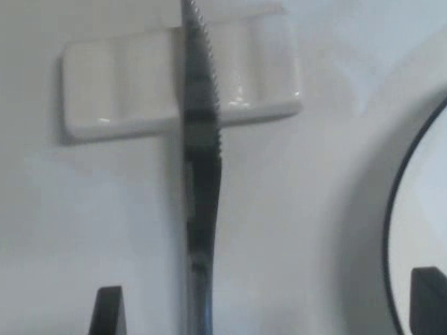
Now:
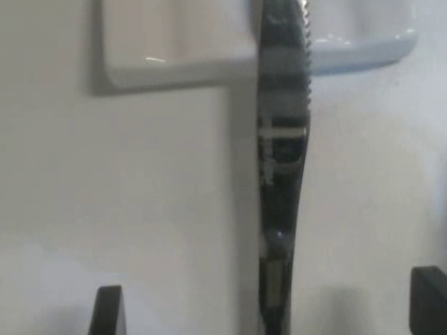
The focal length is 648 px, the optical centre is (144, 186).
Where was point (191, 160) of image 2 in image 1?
[136, 195]
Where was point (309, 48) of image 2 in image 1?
[221, 109]
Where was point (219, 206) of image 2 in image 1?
[158, 231]
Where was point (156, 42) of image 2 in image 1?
[103, 105]
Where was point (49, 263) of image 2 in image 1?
[26, 277]
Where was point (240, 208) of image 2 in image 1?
[174, 232]
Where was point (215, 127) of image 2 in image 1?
[154, 168]
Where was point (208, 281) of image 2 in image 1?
[150, 290]
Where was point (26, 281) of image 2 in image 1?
[8, 292]
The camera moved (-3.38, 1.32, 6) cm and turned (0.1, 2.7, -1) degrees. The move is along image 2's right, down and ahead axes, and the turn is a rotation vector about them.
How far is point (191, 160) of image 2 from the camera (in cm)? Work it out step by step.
Match in image 1: (136, 195)
Lens distortion: small
With the camera's turn undone = (136, 195) rotated by (-0.1, -2.7, 1) degrees = (105, 196)
Shift in x = 105 − 191 = -86 px
Pixels from centre = 105 − 144 = -39 px
Depth = (focal length × move right − pixels from centre × move ahead) ÷ shift = (648 × (-3.38) − (-39) × 6) ÷ (-86) = (-2190.24 − (-234)) ÷ (-86) = -1956.24 ÷ (-86) = 22.7 cm
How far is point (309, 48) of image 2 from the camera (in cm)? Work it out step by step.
Match in image 1: (221, 109)
Lens distortion: small
With the camera's turn undone = (221, 109) rotated by (-0.1, -2.7, 1) degrees = (191, 112)
Shift in x = 191 − 309 = -118 px
Pixels from centre = 191 − 144 = 47 px
Depth = (focal length × move right − pixels from centre × move ahead) ÷ shift = (648 × (-3.38) − 47 × 6) ÷ (-118) = (-2190.24 − 282) ÷ (-118) = -2472.24 ÷ (-118) = 21.0 cm
